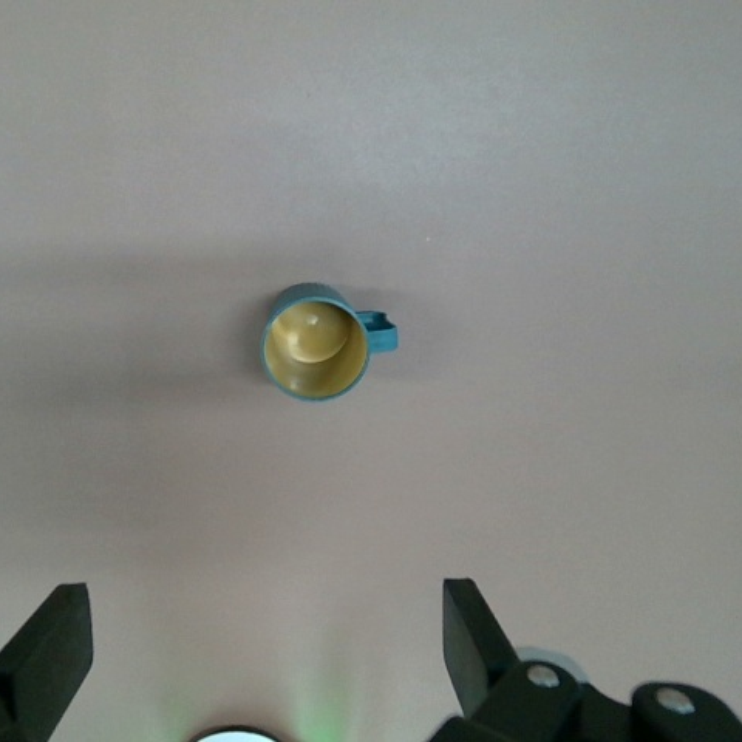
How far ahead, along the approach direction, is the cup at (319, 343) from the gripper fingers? 0.379 m or so.
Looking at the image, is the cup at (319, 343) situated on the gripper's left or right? Right, that's it.
